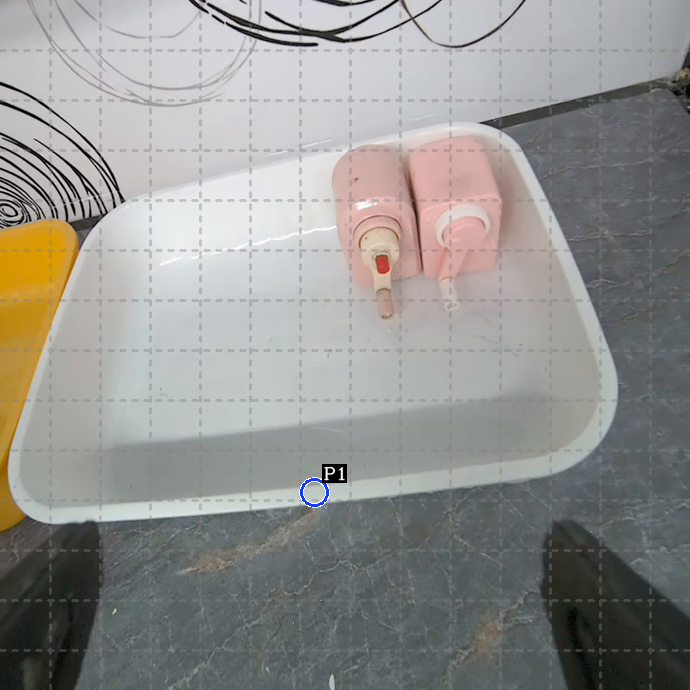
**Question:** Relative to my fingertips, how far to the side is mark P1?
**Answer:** left: 0.3 cm

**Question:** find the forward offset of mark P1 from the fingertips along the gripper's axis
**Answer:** approx. 9.9 cm

